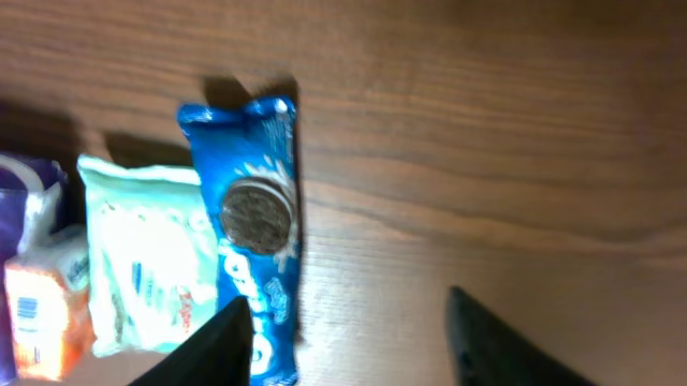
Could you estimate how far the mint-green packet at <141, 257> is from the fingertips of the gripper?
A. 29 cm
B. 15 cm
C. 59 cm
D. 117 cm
B
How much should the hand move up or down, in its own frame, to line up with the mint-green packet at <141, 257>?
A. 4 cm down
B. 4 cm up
A
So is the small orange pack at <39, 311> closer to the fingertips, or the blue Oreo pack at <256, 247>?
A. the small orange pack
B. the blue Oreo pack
B
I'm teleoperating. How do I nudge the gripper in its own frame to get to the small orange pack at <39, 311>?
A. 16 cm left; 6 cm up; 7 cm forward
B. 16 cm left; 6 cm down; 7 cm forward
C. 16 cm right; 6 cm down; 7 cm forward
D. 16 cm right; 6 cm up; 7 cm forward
B
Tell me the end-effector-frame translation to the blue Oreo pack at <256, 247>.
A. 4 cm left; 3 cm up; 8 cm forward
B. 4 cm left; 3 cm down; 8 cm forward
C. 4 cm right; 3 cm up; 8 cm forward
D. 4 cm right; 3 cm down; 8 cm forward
B
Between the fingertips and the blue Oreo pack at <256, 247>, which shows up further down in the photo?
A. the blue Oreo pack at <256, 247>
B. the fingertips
B
